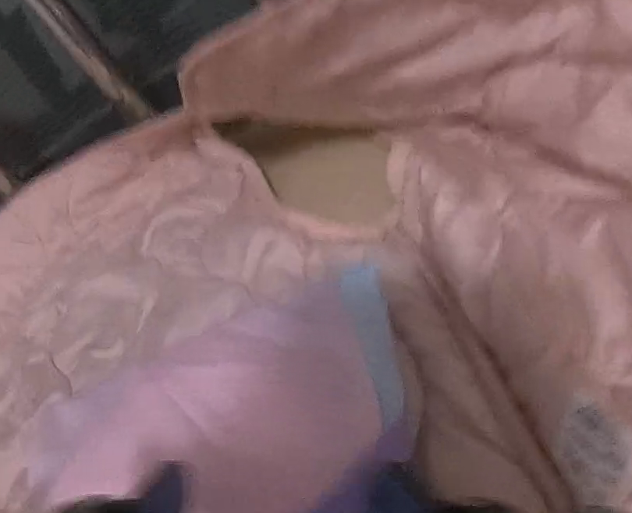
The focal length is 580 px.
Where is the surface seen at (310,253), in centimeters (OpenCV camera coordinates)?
(-0.3, -0.1, 26.6)

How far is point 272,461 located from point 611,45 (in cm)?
19.5

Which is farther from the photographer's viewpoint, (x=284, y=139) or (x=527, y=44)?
(x=284, y=139)

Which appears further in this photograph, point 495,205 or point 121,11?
point 121,11

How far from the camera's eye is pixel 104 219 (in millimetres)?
404

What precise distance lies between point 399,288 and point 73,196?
29.0 centimetres

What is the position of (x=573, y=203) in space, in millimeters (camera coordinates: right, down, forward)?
(101, -23, 214)

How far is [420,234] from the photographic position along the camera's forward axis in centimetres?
23.3

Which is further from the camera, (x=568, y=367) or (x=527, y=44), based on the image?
(x=527, y=44)

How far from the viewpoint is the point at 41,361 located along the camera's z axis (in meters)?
0.327

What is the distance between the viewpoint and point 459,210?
21.1cm

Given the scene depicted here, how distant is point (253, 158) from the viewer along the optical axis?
14.24 inches

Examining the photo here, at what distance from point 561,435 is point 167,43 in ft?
1.360

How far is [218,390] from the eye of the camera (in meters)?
0.195

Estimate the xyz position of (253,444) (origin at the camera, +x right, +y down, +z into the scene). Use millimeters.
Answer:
(-20, 59, 176)

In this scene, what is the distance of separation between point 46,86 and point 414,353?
0.399 metres

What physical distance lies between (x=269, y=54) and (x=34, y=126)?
31.9cm

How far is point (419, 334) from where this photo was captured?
8.19 inches

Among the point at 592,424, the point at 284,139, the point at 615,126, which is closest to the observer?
the point at 592,424

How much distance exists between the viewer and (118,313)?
12.49 inches

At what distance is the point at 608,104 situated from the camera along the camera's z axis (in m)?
0.206

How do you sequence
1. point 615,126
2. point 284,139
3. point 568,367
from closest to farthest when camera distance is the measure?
point 568,367 → point 615,126 → point 284,139

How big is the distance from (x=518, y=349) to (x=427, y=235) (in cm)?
6.7
